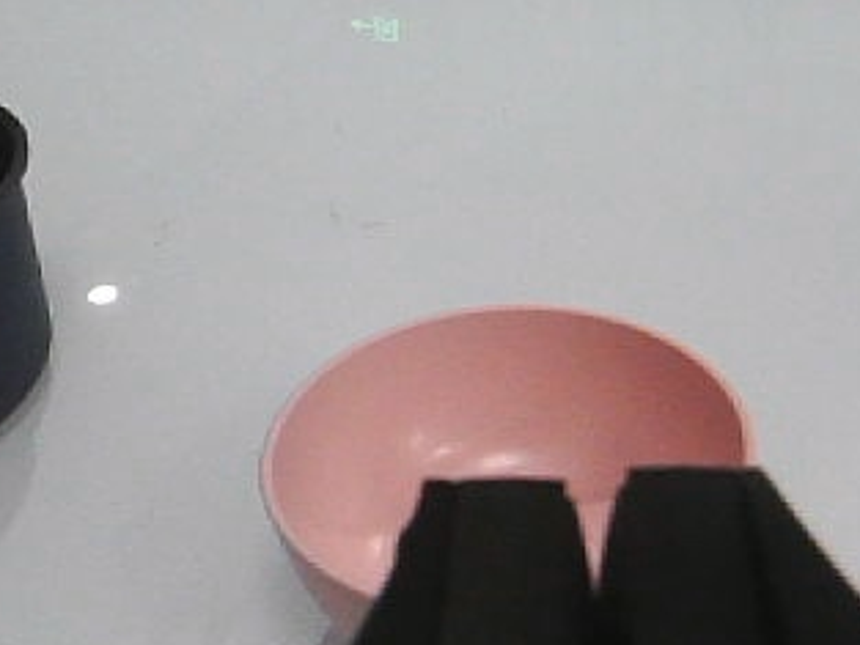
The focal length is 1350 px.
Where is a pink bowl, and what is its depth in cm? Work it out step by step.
Position in the image: (495, 391)
Edges: (266, 504), (724, 387)
Size in the image = √((724 - 266)² + (504 - 387)²) = 473 px
Actual size ≈ 13.8 cm
Distance from the camera = focal length · actual size / size in the image = 1350 · 13.8 / 473 = 39.4 cm
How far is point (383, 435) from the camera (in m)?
0.407
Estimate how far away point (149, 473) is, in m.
0.452
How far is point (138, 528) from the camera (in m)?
0.429
